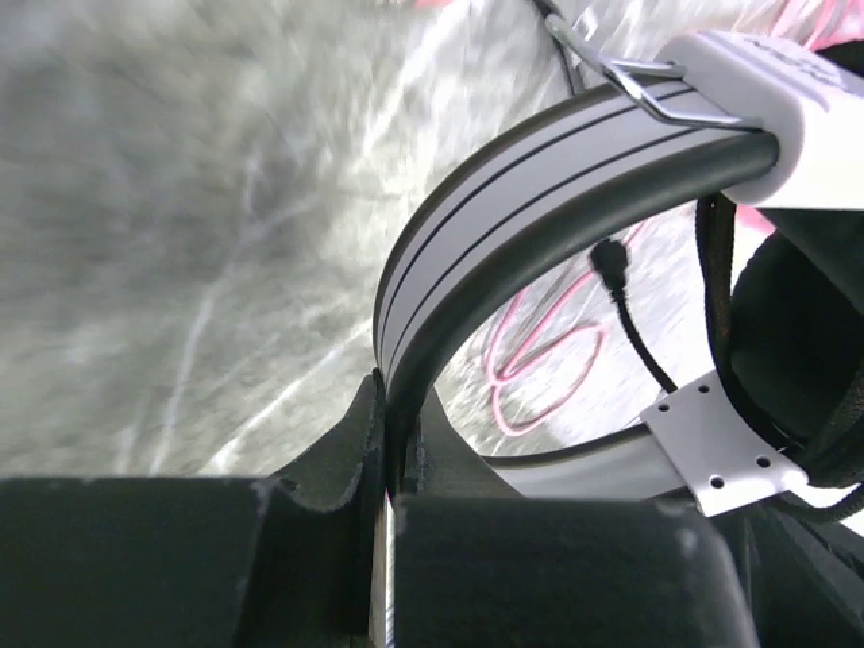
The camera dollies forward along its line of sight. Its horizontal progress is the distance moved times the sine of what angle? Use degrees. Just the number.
58
